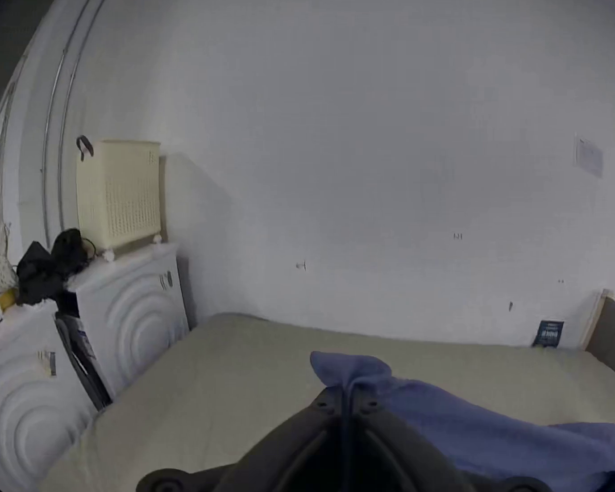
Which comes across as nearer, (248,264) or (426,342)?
(426,342)

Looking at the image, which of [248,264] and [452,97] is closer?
[452,97]

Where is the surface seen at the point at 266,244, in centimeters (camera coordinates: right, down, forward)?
(-18.2, -0.9, 111.6)

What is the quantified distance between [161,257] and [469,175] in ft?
4.347

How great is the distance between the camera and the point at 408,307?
100.2cm

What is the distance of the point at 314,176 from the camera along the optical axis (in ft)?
3.293

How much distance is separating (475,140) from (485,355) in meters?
0.897

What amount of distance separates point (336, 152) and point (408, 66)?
0.474 m

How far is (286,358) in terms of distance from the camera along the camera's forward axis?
2.825ft

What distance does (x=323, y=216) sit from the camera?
3.369 ft

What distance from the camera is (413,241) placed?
94.9cm

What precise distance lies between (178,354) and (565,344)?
1.898 metres

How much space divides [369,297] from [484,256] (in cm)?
52.6

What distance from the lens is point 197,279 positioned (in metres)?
1.263

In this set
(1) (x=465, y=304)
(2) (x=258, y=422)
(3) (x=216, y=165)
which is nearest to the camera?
(2) (x=258, y=422)

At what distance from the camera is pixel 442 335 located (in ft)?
3.217

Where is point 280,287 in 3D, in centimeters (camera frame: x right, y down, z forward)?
(-12.3, 18.5, 113.9)

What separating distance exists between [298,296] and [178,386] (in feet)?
2.078

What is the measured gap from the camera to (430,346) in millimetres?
913

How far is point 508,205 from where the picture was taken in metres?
0.809

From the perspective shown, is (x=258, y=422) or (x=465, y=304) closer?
(x=258, y=422)

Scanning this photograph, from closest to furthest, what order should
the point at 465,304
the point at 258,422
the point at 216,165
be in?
1. the point at 258,422
2. the point at 465,304
3. the point at 216,165

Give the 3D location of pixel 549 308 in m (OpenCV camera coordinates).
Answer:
(1.159, 0.258, 0.807)
